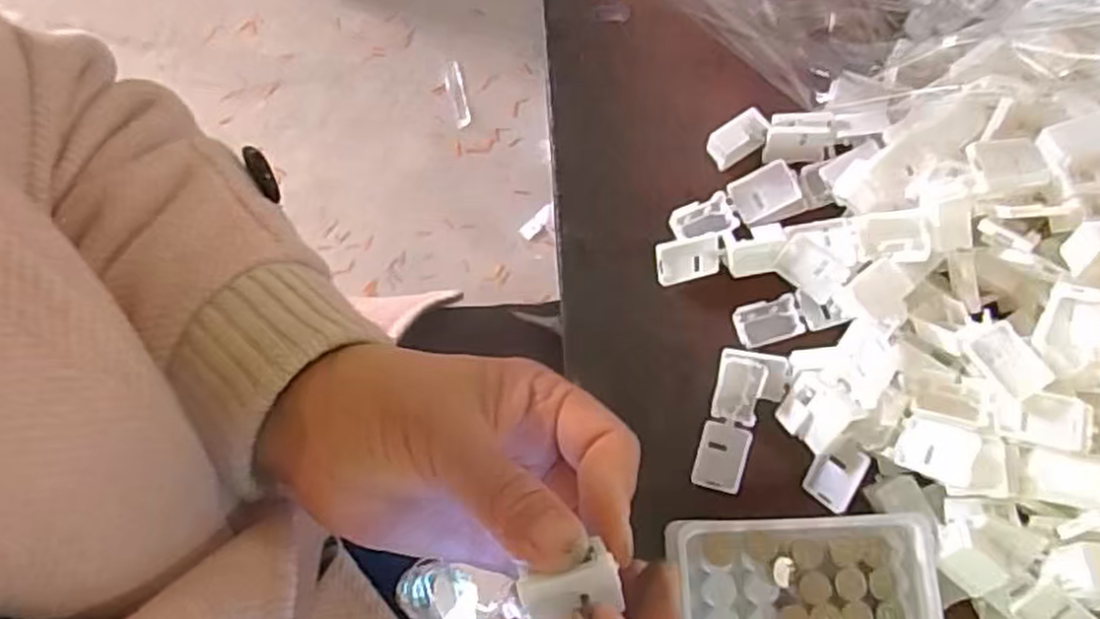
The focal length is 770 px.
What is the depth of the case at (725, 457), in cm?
32.2
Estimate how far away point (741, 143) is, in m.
0.34
